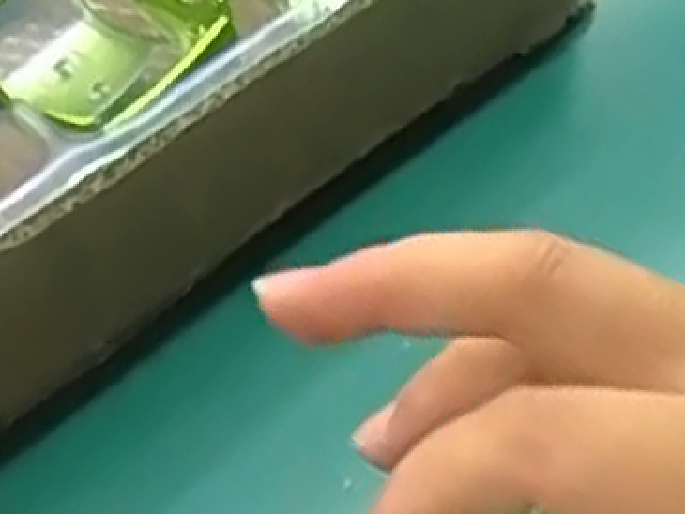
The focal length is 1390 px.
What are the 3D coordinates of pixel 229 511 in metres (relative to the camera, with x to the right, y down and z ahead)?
(-0.024, 0.053, 0.294)

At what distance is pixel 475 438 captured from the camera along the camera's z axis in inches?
7.74

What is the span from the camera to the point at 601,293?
0.203 meters

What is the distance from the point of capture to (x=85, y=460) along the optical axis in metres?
0.301

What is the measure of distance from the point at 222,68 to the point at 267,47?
1.2 cm

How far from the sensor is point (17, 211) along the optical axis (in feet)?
0.945

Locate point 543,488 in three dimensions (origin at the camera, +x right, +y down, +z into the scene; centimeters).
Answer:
(2.7, 3.1, 19.2)

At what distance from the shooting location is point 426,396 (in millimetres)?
241

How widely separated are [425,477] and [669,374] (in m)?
0.037

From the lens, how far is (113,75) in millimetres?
363

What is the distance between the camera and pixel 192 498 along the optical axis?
0.968ft

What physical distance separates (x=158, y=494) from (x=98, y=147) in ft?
0.245

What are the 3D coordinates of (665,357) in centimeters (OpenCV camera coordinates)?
(4.5, 1.4, 20.1)

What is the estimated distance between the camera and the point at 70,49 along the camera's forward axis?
0.373 metres

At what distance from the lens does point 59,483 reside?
0.979 feet

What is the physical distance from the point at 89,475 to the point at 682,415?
5.90 inches
